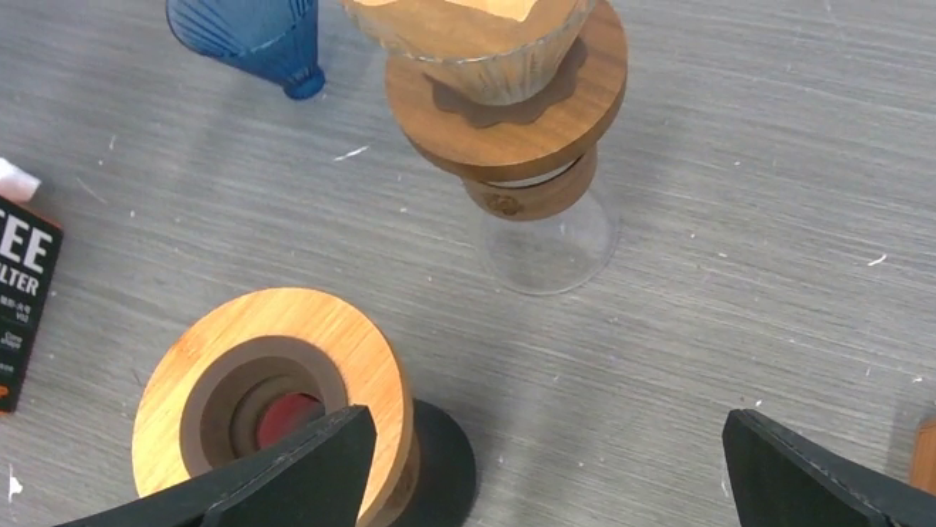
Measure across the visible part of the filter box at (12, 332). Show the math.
Actual size: about 13.3 cm
Edge pixels: (12, 202), (12, 412)
Size in pixels = 412 - 202 = 210 px
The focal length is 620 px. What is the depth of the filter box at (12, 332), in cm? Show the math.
Distance from the camera = focal length * actual size / size in pixels = 620 * 13.3 / 210 = 39.3 cm
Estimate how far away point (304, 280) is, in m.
0.39
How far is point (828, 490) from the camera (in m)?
0.10
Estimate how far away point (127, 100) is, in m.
0.45
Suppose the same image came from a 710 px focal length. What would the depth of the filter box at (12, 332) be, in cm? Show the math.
Distance from the camera = focal length * actual size / size in pixels = 710 * 13.3 / 210 = 45.0 cm
